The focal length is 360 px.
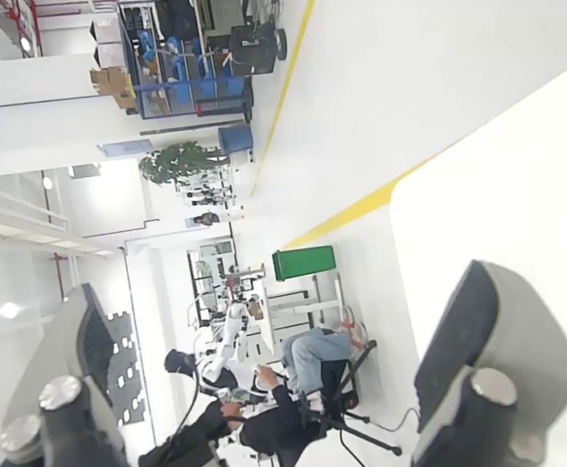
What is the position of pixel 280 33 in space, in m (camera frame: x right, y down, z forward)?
(-0.043, -1.788, 3.388)

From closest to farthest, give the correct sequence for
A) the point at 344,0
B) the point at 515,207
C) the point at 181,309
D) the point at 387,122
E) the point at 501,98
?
the point at 515,207, the point at 501,98, the point at 387,122, the point at 344,0, the point at 181,309

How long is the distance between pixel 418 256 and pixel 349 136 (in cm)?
192.0

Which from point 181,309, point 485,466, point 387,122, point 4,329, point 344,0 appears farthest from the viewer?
point 181,309

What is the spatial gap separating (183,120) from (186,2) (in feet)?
4.630

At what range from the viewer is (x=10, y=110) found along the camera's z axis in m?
4.501

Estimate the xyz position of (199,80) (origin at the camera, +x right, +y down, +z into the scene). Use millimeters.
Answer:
(-1038, -1837, 4479)

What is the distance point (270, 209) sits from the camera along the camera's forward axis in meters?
5.031

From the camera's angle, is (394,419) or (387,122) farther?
(394,419)

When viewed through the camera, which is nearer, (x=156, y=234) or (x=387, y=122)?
(x=387, y=122)

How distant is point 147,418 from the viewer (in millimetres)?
6506

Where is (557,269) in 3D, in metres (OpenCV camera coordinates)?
(0.215, 0.030, 0.290)

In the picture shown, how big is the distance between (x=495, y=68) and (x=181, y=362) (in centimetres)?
267.9

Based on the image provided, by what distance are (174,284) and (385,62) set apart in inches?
239.97

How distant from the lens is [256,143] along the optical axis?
17.468ft

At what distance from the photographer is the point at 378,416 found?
2445mm

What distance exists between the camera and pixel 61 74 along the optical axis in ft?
15.134

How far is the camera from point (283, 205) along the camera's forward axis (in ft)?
13.966

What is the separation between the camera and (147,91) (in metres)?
4.588

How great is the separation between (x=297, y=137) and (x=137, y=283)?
500.1 centimetres

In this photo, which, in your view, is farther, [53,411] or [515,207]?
[515,207]

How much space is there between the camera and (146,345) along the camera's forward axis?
674.7 centimetres

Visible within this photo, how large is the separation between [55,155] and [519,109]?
5.628 m
